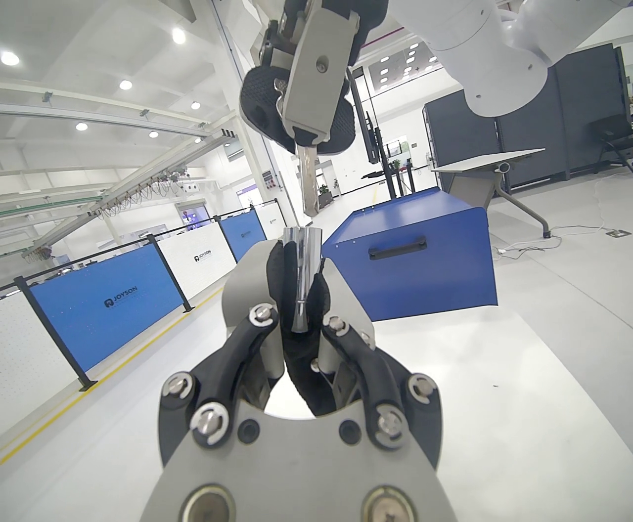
Who is nearer to the camera, the blue cabinet at pixel (421, 277) or the key at pixel (310, 178)?
The key
Who is nearer to the camera, the spot at (88, 50) or the spot at (454, 228)?
The spot at (454, 228)
Who is nearer to the camera, the spot at (390, 177) or the spot at (117, 209)?
The spot at (390, 177)
Who is nearer to the camera, the spot at (113, 168) or the spot at (46, 321)?
The spot at (46, 321)
Please report the distance between the lens and the spot at (282, 192).
6.35 m
how far is it the key at pixel (310, 178) to the blue cabinet at pixel (421, 277)
0.59 m
